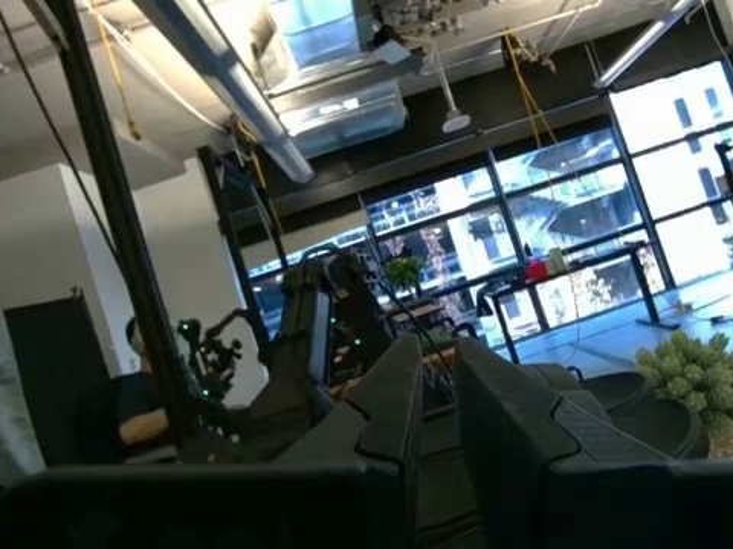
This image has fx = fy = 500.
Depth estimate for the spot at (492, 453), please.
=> ~8.0 centimeters
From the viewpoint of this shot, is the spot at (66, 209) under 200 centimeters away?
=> No
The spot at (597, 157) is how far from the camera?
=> ~398.1 centimeters
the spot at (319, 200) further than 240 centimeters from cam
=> Yes
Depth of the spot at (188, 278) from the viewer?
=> ~368.1 centimeters
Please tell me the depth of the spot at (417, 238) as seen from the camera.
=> ~408.0 centimeters
